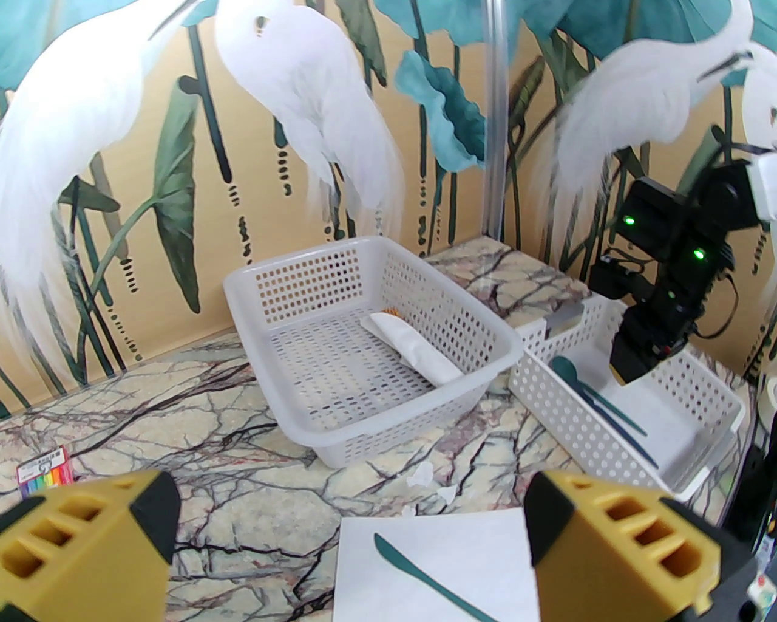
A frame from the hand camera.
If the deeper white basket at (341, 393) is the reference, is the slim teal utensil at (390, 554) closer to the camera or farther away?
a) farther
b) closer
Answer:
b)
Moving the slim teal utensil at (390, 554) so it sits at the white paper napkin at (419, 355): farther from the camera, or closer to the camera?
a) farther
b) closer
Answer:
a)
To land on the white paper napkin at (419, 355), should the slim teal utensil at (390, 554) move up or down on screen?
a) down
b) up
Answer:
b)
